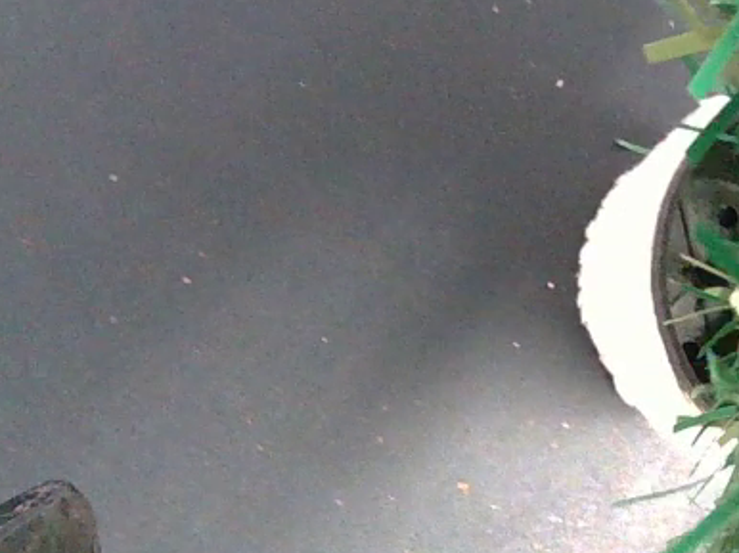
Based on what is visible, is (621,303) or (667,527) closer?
(621,303)

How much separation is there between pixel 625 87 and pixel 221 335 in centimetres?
15.4

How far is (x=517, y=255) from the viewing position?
24.0 centimetres

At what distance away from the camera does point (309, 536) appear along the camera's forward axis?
231mm

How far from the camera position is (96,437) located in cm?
22.7

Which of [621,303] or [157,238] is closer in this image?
[621,303]

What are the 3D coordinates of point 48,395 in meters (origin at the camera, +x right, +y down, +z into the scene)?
(-0.092, 0.034, 0.227)

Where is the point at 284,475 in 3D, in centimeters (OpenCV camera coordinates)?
(-2.5, 6.0, 23.1)

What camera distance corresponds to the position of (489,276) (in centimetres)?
23.9

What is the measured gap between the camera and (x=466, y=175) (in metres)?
0.240

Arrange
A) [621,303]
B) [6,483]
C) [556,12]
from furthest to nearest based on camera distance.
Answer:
[556,12]
[6,483]
[621,303]

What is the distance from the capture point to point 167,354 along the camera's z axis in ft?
0.754

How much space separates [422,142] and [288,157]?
42mm

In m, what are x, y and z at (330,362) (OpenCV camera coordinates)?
(-0.011, 0.026, 0.234)

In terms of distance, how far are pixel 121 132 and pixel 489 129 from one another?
0.370ft

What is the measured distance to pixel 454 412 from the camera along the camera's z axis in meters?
0.236

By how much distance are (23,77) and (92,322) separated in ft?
0.245

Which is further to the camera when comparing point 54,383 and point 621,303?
point 54,383

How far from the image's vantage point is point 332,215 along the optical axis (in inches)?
9.28

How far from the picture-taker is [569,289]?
24.1cm

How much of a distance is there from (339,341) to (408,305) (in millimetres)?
24

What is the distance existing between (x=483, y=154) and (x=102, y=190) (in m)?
0.116

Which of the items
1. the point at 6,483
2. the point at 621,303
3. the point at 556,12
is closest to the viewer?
the point at 621,303
